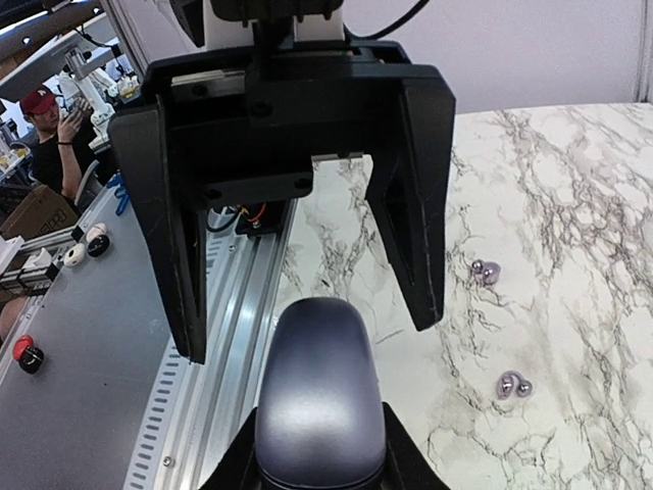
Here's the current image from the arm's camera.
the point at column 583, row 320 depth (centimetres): 25.2
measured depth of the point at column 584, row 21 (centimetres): 43.5
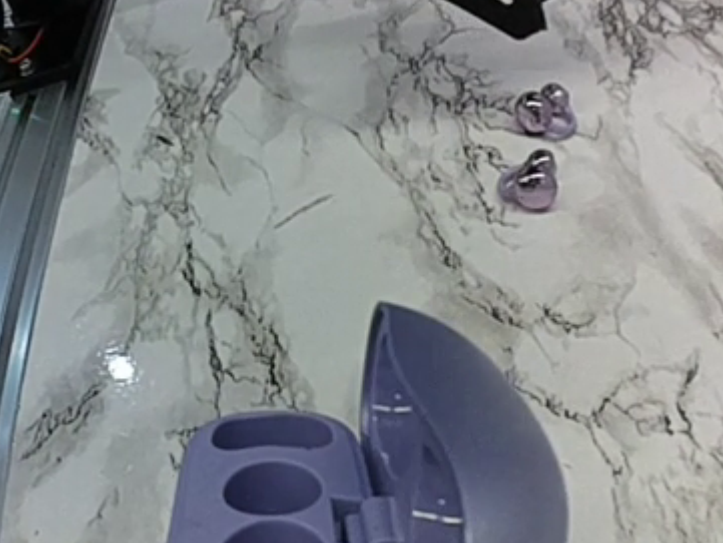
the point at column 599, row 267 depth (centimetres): 25.1
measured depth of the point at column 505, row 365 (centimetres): 23.2
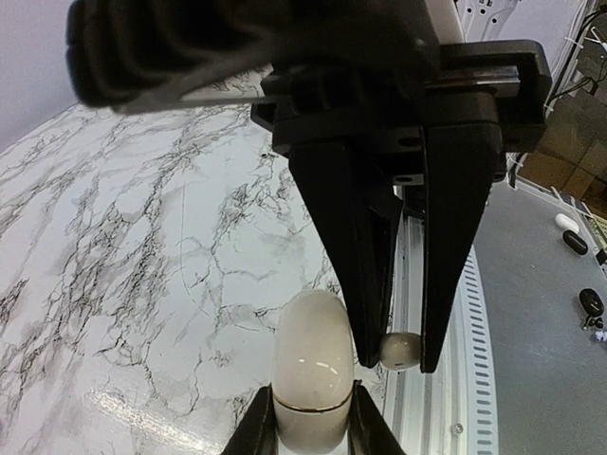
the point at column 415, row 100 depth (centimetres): 7.9
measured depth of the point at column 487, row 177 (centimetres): 7.3
